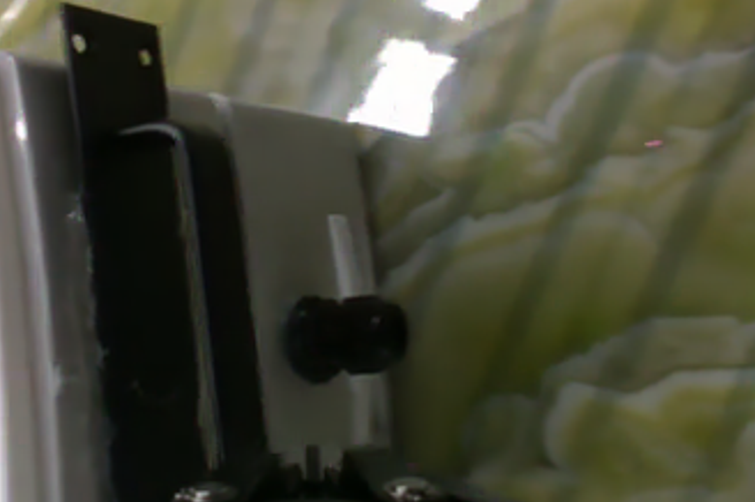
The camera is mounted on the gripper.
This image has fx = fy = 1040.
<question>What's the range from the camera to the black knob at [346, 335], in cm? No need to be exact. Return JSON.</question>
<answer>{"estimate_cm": 33}</answer>
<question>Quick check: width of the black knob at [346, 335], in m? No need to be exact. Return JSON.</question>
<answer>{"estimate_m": 0.02}</answer>
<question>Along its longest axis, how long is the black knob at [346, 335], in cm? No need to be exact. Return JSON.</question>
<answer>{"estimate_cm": 4}</answer>
